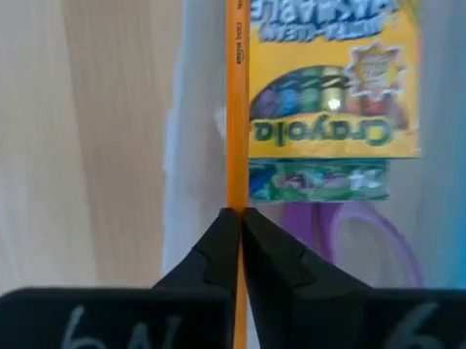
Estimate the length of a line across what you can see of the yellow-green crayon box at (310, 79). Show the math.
Physical size ~ 6.2 cm
Edges: (249, 79), (417, 79)
Size in pixels = 417 - 249 = 168 px
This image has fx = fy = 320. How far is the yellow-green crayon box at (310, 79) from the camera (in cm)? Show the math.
Depth = focal length * physical size / size in pixels = 320 * 6.2 / 168 = 11.8 cm
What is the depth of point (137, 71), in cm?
16.5
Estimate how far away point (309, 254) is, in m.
0.073
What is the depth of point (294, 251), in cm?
7.5
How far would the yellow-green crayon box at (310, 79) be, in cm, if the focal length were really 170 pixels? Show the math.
Depth = focal length * physical size / size in pixels = 170 * 6.2 / 168 = 6.3 cm
